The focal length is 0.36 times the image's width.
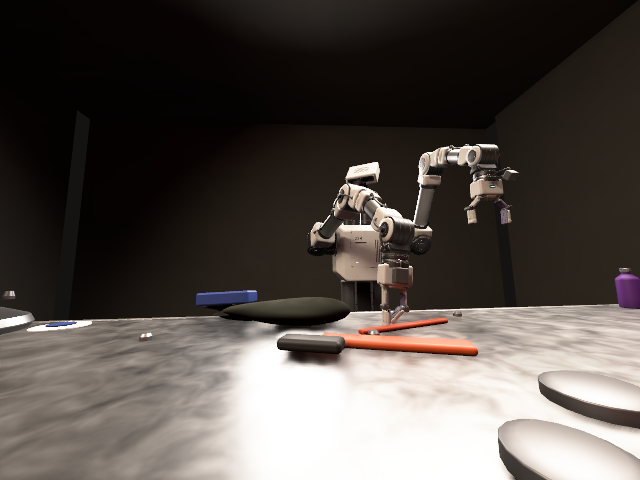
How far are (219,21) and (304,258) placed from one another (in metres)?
2.406

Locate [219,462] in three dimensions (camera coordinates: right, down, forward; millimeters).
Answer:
(-72, 159, 179)

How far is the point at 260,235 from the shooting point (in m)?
3.219

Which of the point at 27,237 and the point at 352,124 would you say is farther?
the point at 352,124

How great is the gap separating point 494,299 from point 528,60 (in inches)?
106.25

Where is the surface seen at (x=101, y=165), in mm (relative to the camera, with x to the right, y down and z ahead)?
(-2774, -946, 3192)

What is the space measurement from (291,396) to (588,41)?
369.2 centimetres

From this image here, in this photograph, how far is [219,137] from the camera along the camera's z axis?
3348mm

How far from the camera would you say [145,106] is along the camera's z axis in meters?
3.025

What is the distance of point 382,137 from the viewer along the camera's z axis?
351.4cm

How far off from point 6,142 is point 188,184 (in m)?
1.495

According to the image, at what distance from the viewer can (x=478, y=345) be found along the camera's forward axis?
0.445 metres

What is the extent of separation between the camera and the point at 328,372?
0.337 metres

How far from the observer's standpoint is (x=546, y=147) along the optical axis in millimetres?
2645

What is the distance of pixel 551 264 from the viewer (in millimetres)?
2602

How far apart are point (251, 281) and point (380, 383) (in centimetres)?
300.4

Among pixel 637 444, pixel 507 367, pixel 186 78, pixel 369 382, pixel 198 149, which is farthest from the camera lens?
pixel 198 149

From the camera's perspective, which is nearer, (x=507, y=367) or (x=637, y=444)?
(x=637, y=444)

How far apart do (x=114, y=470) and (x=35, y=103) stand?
3.856m

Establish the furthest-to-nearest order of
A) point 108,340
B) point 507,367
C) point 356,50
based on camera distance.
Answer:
point 356,50, point 108,340, point 507,367

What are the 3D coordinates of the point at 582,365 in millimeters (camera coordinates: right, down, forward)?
(361, 173, 346)

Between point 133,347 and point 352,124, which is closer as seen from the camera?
point 133,347

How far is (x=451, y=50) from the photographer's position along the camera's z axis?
7.639 feet
